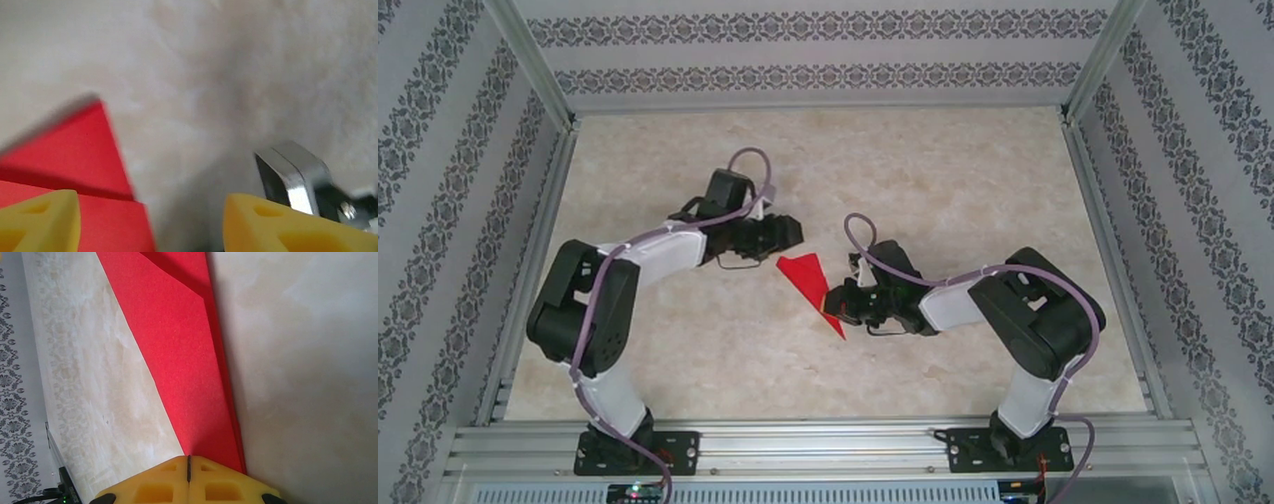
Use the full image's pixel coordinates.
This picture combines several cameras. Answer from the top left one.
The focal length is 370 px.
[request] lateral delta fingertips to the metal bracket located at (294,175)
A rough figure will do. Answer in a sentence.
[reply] Lining my fingers up with the metal bracket located at (294,175) takes a sideways move of 3 inches right.
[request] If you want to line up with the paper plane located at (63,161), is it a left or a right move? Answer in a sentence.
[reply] To center on the paper plane located at (63,161), the arm must translate left.
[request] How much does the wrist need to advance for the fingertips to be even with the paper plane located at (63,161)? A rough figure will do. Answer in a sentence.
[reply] The paper plane located at (63,161) lies ahead of the gripper tips, along the gripper axis, by 2 inches.
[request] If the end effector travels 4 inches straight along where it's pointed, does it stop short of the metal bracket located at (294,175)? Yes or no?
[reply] No
